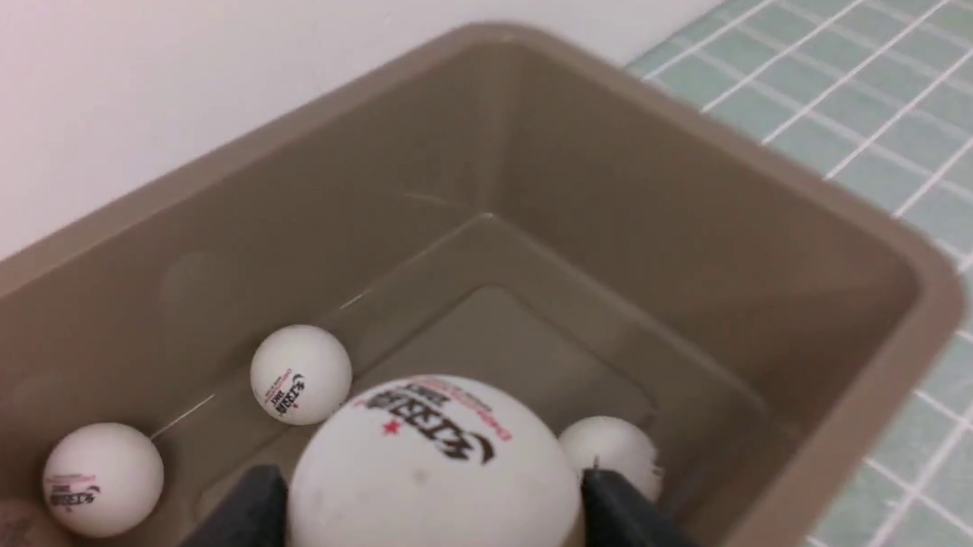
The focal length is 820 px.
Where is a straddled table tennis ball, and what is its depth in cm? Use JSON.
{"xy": [437, 527], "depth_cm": 9.3}
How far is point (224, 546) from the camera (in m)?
0.09
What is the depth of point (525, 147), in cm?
39.3
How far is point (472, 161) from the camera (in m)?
0.41
